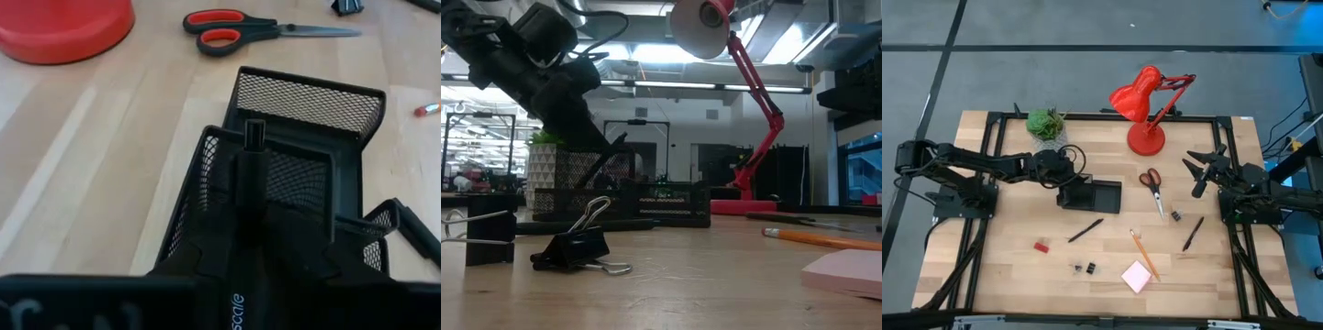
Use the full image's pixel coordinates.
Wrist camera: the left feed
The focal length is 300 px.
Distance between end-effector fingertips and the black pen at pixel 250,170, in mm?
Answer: 23
